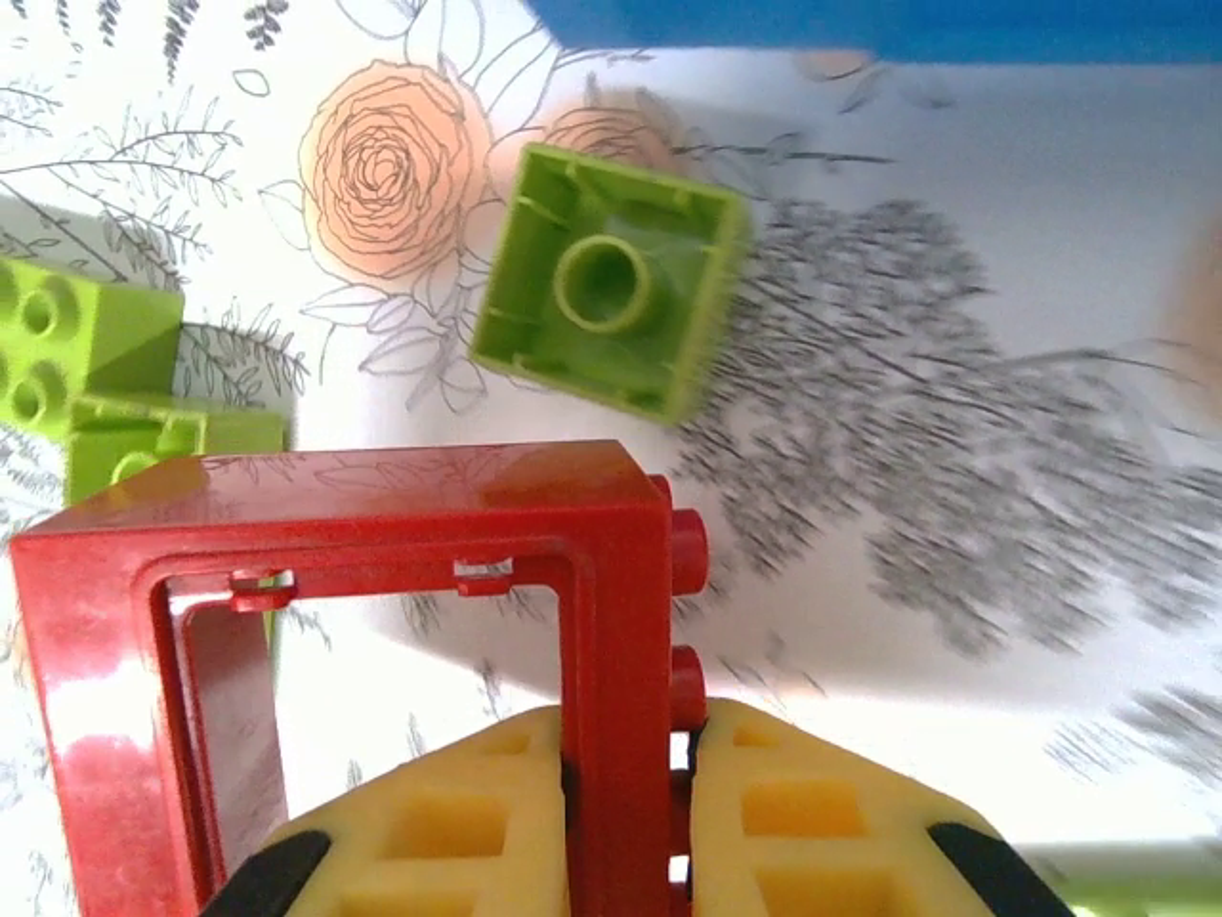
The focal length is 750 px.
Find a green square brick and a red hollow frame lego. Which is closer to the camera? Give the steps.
Green square brick: at (608, 285), depth ~ 10.9 cm
Red hollow frame lego: at (346, 505), depth ~ 7.0 cm
Compare the depths: 7.0 < 10.9
Closer: red hollow frame lego
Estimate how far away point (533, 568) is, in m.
0.07
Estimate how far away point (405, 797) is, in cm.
6.9
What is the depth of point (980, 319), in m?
0.11
